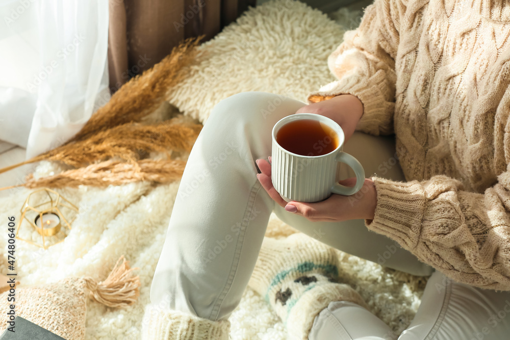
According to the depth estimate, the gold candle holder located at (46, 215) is 43.8 inches from the camera.
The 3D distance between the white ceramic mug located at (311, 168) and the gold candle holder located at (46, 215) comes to 22.4 inches.
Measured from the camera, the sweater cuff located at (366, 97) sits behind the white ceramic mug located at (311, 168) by 7.9 inches.
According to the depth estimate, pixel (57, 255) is 42.2 inches from the camera.
